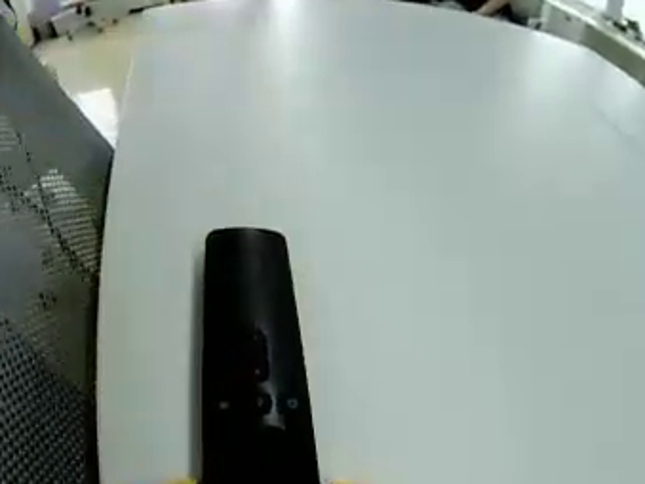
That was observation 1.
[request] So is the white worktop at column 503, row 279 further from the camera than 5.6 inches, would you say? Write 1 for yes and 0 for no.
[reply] 1
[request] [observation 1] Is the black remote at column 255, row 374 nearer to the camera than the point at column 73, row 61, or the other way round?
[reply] The black remote at column 255, row 374 is closer to the camera.
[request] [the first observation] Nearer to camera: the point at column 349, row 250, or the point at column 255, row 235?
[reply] The point at column 255, row 235 is nearer the lens.
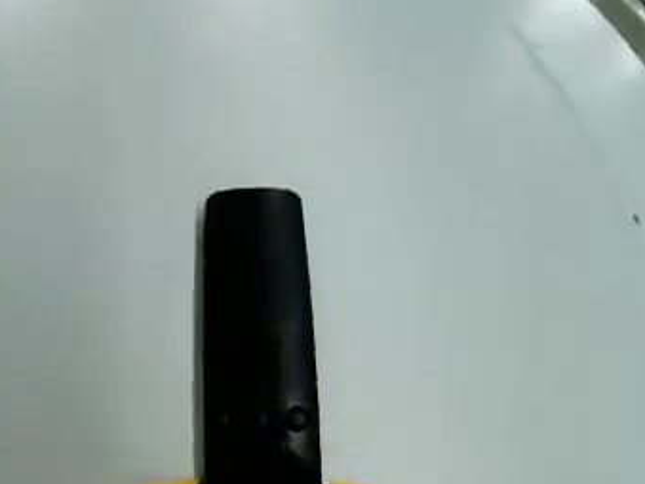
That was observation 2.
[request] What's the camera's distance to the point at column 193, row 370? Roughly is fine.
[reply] It's 5 inches away.
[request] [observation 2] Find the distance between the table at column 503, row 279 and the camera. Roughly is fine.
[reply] Its depth is about 7 inches.
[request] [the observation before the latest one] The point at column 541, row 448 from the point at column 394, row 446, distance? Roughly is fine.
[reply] roughly 3 inches
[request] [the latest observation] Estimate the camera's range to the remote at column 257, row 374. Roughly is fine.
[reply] Close to 5 inches.
